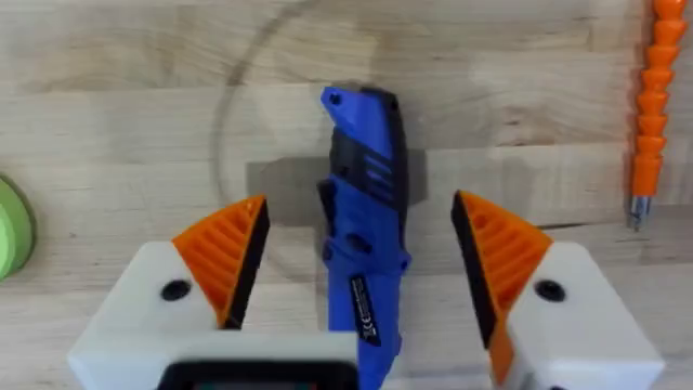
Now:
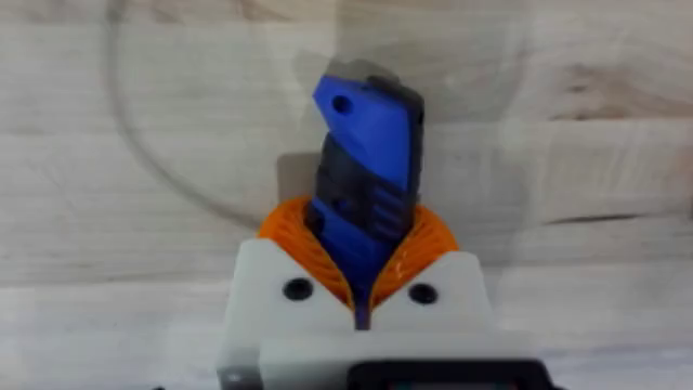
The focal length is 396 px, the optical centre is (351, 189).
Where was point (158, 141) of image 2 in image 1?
[219, 166]
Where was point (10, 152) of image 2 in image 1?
[116, 176]
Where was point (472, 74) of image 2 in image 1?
[436, 114]
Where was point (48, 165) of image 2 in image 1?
[140, 185]
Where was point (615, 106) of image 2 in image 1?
[544, 135]
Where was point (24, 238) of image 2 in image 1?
[111, 245]
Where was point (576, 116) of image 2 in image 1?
[516, 143]
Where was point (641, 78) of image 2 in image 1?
[558, 115]
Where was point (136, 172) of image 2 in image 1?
[201, 190]
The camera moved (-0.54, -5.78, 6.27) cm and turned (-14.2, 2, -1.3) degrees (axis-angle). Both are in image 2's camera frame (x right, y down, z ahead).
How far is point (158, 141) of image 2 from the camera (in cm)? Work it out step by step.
In image 1: (219, 166)
Lens distortion: small
With the camera's turn undone = (219, 166) rotated by (14.2, -2, 1.3) degrees = (198, 60)
Disparity in y = 60 - 141 = -81 px
Pixels from centre = 60 - 189 = -129 px
Depth = (focal length * move down - pixels from centre * move ahead) / disparity = (396 * (-5.78) - (-129) * 6.27) / (-81) = (-2288.88 - (-808.83)) / (-81) = -1480.05 / (-81) = 18.3 cm
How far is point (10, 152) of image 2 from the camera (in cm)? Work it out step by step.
In image 1: (116, 176)
Lens distortion: small
With the camera's turn undone = (116, 176) rotated by (14.2, -2, 1.3) degrees = (88, 67)
Disparity in y = 67 - 152 = -85 px
Pixels from centre = 67 - 189 = -122 px
Depth = (focal length * move down - pixels from centre * move ahead) / disparity = (396 * (-5.78) - (-122) * 6.27) / (-85) = (-2288.88 - (-764.94)) / (-85) = -1523.94 / (-85) = 17.9 cm
